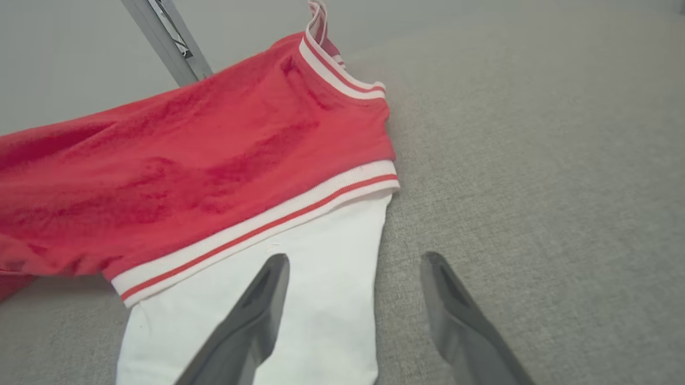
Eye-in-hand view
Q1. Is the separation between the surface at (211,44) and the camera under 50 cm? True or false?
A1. False

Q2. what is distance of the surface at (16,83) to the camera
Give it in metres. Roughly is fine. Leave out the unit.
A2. 0.62

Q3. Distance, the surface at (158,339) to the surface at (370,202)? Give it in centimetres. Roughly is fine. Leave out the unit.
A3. 12

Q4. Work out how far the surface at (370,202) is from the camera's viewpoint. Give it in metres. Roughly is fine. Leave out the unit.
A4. 0.17

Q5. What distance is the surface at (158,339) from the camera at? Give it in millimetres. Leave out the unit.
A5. 146

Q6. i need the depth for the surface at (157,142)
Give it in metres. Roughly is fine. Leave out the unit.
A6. 0.25

